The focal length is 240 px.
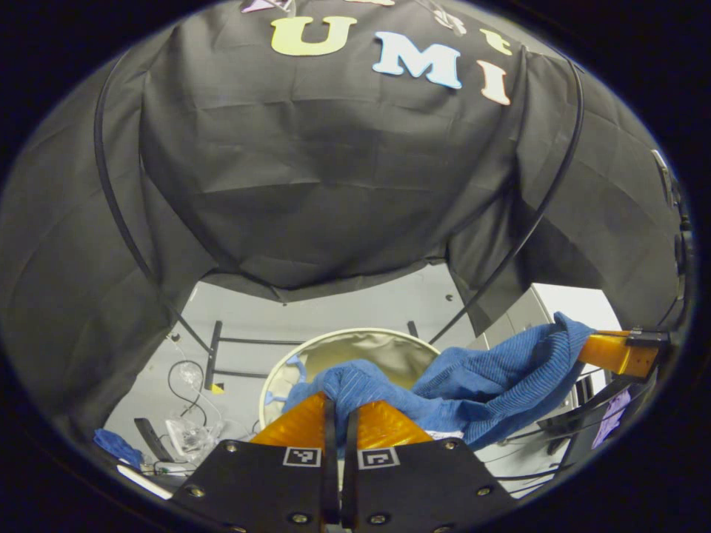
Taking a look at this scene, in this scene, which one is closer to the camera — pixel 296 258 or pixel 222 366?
pixel 222 366

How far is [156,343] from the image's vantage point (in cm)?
73.2

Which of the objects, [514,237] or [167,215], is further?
[514,237]

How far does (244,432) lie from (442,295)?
3.941ft

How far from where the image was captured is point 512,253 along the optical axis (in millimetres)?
474

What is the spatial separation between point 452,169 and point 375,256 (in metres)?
0.605

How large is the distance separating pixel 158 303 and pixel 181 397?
477 mm

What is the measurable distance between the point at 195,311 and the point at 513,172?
1.756 meters

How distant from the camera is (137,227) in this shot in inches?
23.94

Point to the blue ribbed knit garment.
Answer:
(483, 381)

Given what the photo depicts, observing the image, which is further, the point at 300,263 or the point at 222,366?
the point at 300,263

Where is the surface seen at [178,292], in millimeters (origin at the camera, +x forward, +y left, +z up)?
(869, 815, -133)

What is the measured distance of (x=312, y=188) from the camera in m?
0.825

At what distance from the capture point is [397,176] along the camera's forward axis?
87.0 cm

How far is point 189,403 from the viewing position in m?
0.601

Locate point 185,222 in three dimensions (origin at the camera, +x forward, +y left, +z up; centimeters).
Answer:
(80.5, 72.1, 22.0)

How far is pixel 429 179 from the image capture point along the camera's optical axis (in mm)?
913

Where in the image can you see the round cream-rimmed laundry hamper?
(372, 348)

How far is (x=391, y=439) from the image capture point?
7.6 centimetres
